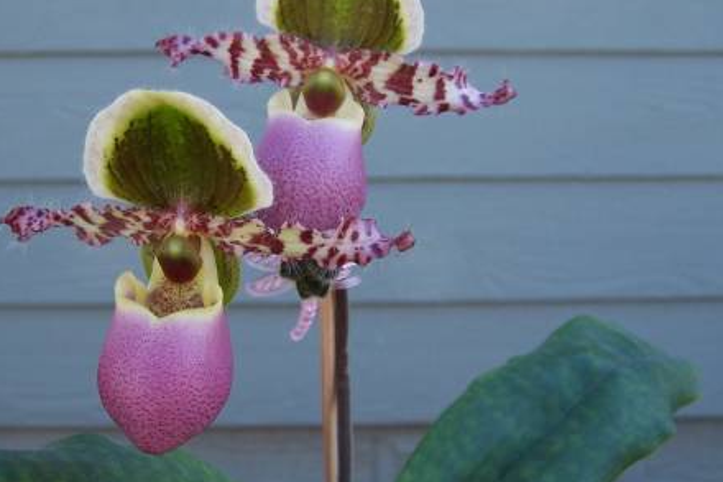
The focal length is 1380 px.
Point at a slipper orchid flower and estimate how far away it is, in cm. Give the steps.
Location: (179, 255)
Edge pixels: (170, 449), (186, 94)
Apparent span = √((186 − 170)² + (449 − 94)²) = 355 px
Physical span ≈ 8.0 cm
Depth = focal length × physical span / apparent span = 1380 × 8.0 / 355 = 31.1 cm
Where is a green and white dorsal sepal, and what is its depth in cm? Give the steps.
Location: (173, 155)
Edge pixels: (87, 132), (270, 183)
Apparent span = √((270 − 87)² + (183 − 132)²) = 190 px
Physical span ≈ 4.2 cm
Depth = focal length × physical span / apparent span = 1380 × 4.2 / 190 = 30.5 cm
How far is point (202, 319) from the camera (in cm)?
31.3
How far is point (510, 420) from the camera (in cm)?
37.4
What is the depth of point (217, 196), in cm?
31.5
